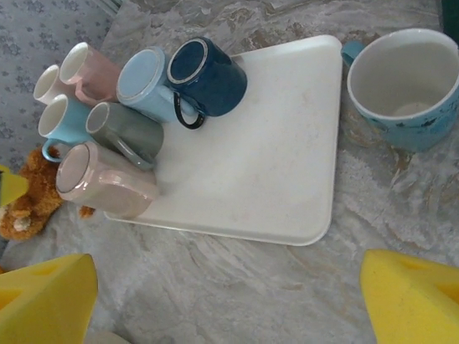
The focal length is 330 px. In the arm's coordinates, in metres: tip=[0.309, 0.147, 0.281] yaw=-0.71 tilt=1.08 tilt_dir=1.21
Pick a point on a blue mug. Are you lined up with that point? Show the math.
Blue mug: pixel (404, 89)
Going straight down, the gripper lands at: (391, 309)
Error right in the image ≈ 0.067 m
Error up in the image ≈ 0.191 m
Image right, in the arm's axes = (cos(yaw), sin(yaw)) = (cos(-0.71), sin(-0.71)) = (0.758, -0.652)
Image up, in the arm's axes = (-sin(yaw), cos(yaw)) = (0.652, 0.758)
Move = error right × image right + error up × image up = 0.067 × (0.758, -0.652) + 0.191 × (0.652, 0.758) = (0.175, 0.101) m
Goal = tip + move = (0.309, 0.147) + (0.175, 0.101) = (0.484, 0.248) m
Distance to move = √(0.175² + 0.101²) = 0.202 m
Lined up (within 0.02 m)? 0.202 ≥ 0.02, so no
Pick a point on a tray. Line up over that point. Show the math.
Tray: pixel (265, 168)
Going straight down, the gripper lands at: (391, 309)
Error right in the image ≈ -0.104 m
Error up in the image ≈ 0.164 m
Image right, in the arm's axes = (cos(yaw), sin(yaw)) = (cos(-0.71), sin(-0.71)) = (0.758, -0.652)
Image up, in the arm's axes = (-sin(yaw), cos(yaw)) = (0.652, 0.758)
Move = error right × image right + error up × image up = -0.104 × (0.758, -0.652) + 0.164 × (0.652, 0.758) = (0.028, 0.192) m
Goal = tip + move = (0.309, 0.147) + (0.028, 0.192) = (0.337, 0.339) m
Distance to move = √(0.028² + 0.192²) = 0.194 m
Lined up before the move (within 0.02 m)? 0.194 ≥ 0.02, so no
